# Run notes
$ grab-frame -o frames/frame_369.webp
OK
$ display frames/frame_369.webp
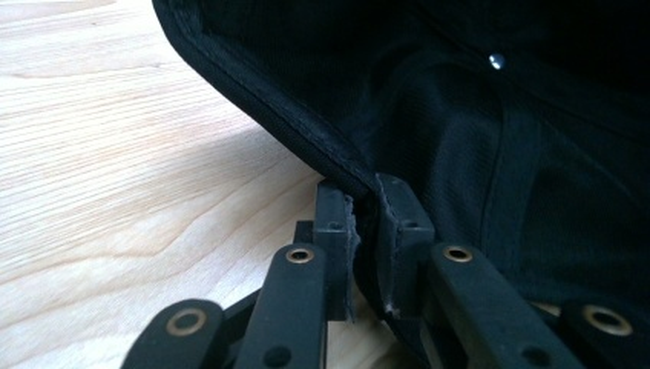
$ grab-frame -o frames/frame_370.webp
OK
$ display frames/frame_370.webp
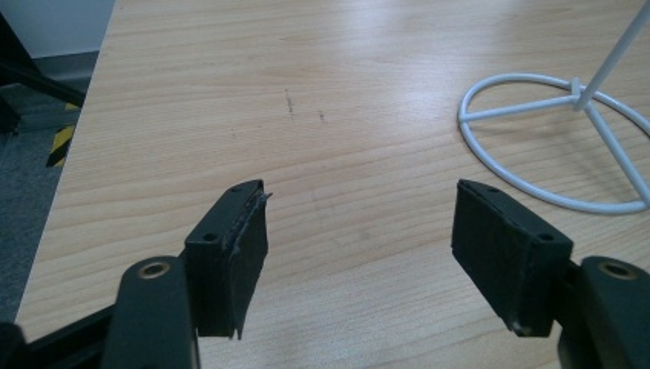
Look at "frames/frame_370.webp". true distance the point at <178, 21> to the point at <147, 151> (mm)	189
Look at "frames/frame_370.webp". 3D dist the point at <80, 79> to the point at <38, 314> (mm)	1533
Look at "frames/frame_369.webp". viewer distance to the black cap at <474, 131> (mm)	143
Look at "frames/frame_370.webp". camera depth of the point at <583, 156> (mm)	220
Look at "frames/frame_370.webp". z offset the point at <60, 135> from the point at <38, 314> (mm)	1079
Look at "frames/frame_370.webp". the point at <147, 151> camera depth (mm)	219
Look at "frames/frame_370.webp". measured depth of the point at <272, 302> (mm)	157
